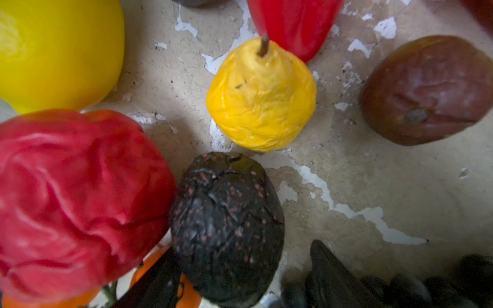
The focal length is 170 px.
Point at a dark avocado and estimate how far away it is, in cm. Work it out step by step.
Location: (226, 215)
Opposite edges: (170, 226), (284, 233)
Size in pixels = √((284 - 170)² + (233 - 226)²) = 114 px
Real size ≈ 4.8 cm
Distance = focal length × real size / size in pixels = 170 × 4.8 / 114 = 7.2 cm
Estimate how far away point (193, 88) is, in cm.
11.9
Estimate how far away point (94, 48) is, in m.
0.082
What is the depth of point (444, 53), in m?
0.078
